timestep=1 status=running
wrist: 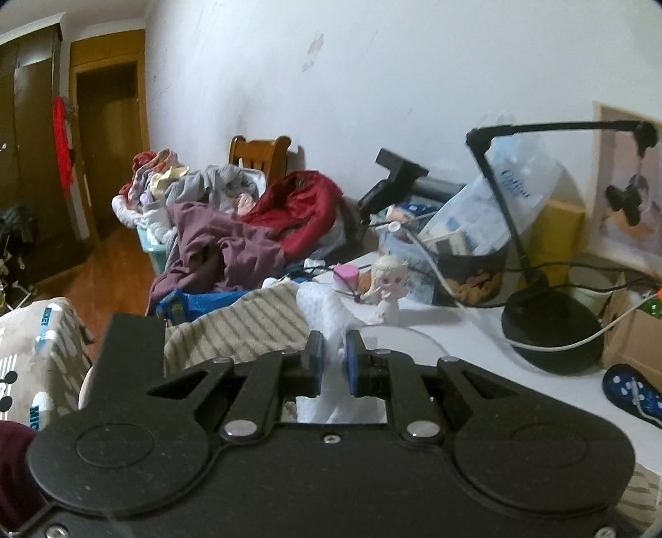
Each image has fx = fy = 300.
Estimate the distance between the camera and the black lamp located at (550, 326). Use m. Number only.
0.316

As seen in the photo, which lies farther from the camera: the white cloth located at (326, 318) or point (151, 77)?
point (151, 77)

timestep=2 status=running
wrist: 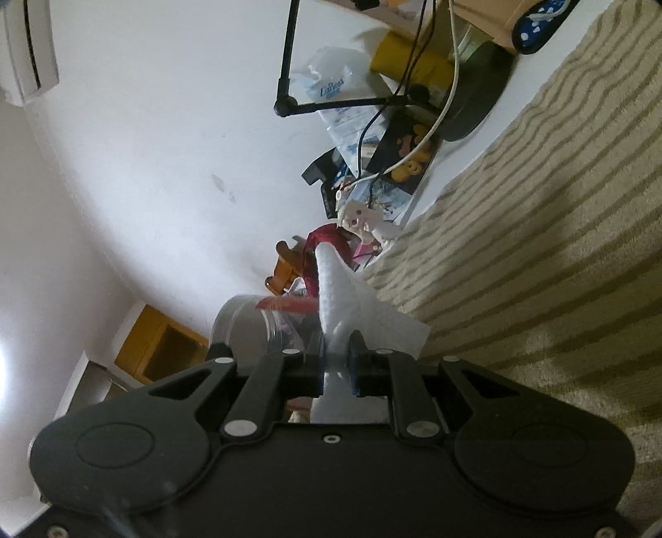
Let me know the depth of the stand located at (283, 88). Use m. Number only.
0.392

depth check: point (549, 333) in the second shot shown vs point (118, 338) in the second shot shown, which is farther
point (118, 338) in the second shot shown

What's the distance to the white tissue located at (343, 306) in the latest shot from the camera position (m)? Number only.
0.129

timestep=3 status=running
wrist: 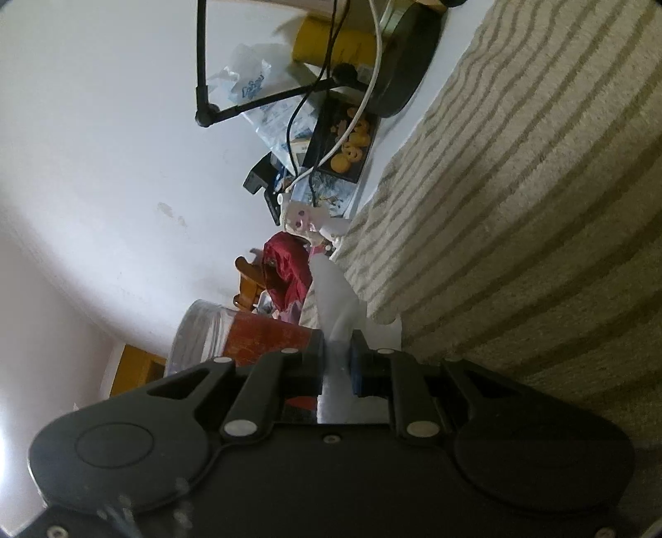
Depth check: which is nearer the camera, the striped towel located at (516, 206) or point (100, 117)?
striped towel located at (516, 206)

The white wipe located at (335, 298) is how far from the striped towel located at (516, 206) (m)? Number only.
0.088

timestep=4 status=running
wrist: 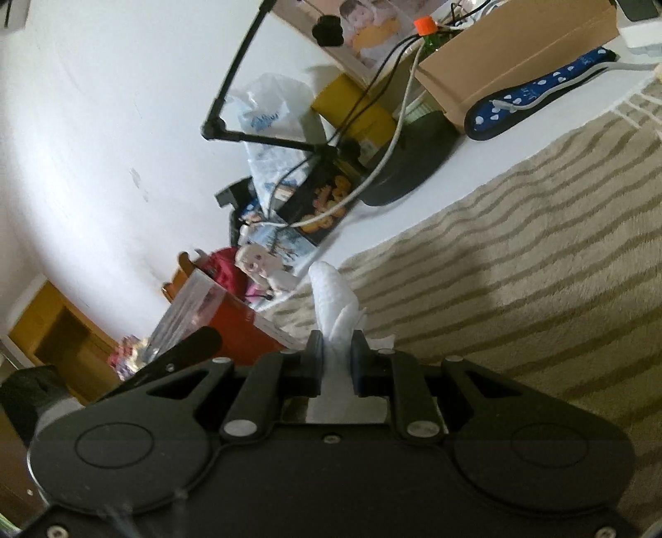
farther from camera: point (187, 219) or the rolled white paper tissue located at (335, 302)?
point (187, 219)

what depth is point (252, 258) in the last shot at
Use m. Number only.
0.405

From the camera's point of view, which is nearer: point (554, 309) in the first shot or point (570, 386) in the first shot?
point (570, 386) in the first shot

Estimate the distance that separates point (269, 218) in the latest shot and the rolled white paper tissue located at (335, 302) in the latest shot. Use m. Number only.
0.342

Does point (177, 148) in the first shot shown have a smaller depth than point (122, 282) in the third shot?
Nope.

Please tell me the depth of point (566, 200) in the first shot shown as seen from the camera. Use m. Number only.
0.396

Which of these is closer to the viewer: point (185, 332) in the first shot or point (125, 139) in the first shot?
point (185, 332) in the first shot

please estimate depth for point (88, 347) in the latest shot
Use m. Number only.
2.786

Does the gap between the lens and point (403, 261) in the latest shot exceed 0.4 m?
Nope.

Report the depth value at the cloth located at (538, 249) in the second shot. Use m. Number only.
0.136

